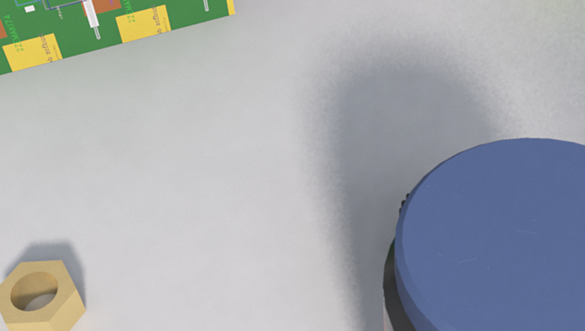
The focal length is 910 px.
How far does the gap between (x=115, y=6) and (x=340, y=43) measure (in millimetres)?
128

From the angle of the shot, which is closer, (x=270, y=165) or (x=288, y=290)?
(x=288, y=290)

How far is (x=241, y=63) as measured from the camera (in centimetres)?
50.9

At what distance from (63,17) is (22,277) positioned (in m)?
0.170

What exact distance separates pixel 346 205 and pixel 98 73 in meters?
0.173

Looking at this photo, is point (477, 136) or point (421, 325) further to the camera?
point (477, 136)

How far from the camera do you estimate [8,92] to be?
0.509 meters

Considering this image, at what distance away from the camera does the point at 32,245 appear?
43.2 cm

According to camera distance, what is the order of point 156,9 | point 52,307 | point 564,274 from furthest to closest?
point 156,9 > point 52,307 > point 564,274

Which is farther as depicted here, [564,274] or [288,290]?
[288,290]

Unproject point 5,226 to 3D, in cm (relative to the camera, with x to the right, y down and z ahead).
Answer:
(-13.9, 3.0, 44.1)

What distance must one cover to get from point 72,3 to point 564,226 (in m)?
0.341

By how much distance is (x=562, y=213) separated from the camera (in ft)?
0.797

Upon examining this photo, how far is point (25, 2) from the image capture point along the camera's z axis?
1.613ft

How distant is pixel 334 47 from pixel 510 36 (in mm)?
97

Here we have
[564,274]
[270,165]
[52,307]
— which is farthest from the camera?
[270,165]

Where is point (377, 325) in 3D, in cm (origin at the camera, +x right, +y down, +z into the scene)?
(3.6, 6.8, 38.5)

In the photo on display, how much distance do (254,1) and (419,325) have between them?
0.348m

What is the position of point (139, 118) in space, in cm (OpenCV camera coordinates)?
(-8.2, -2.5, 48.5)

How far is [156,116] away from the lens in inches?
19.09

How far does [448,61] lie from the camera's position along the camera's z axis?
495mm

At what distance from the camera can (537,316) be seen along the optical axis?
0.728 ft

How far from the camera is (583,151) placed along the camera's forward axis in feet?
0.845
